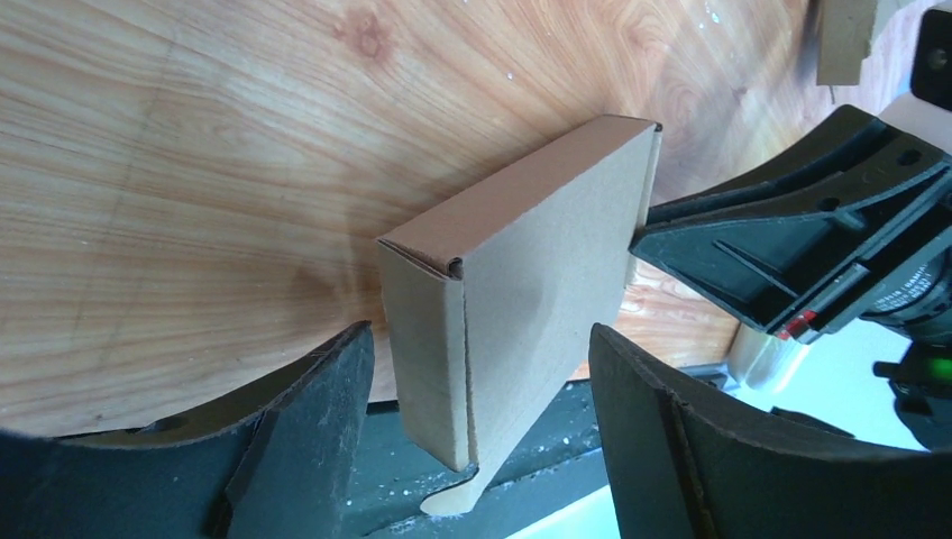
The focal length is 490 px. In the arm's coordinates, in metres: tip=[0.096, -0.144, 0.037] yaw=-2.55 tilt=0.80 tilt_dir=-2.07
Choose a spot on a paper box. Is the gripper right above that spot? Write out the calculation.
Paper box: at (504, 266)
Spot straight below the gripper: (480, 331)
Gap right in the picture ≈ 0.002 m
Gap up in the picture ≈ 0.026 m
Picture right, in the arm's axes = (cos(yaw), sin(yaw)) = (cos(-2.55), sin(-2.55)) = (-0.830, -0.558)
Picture up, in the arm's axes = (-sin(yaw), cos(yaw)) = (0.558, -0.830)
Move = gap right × picture right + gap up × picture up = 0.002 × (-0.830, -0.558) + 0.026 × (0.558, -0.830) = (0.013, -0.023) m
New position = tip + move = (0.096, -0.144) + (0.013, -0.023) = (0.109, -0.167) m
Distance to move = √(0.013² + (-0.023)²) = 0.026 m
Lined up (within 0.02 m)? 0.026 ≥ 0.02, so no
